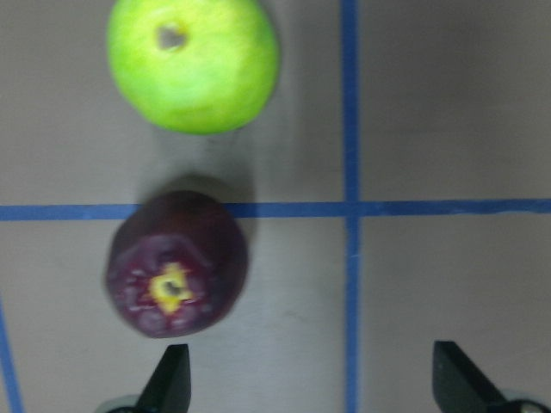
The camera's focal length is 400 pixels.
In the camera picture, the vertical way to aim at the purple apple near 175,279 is up.
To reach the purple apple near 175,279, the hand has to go left.
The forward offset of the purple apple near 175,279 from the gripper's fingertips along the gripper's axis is 1.0 inches.
